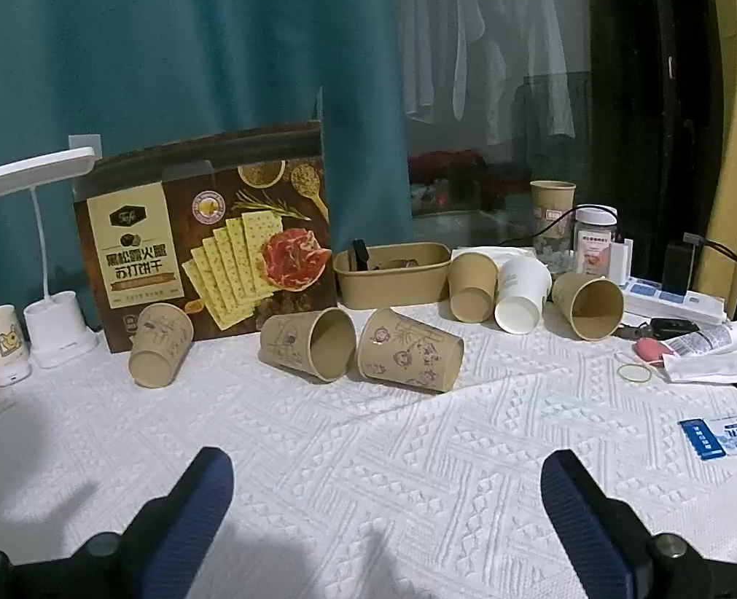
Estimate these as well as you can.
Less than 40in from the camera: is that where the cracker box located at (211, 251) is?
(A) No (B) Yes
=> (B)
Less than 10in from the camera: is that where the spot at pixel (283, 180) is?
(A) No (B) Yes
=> (A)
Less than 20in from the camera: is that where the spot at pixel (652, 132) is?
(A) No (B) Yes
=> (A)
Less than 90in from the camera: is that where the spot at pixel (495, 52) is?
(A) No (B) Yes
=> (B)
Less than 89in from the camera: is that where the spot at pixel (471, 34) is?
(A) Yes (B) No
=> (A)
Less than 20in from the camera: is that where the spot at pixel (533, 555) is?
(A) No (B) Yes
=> (B)
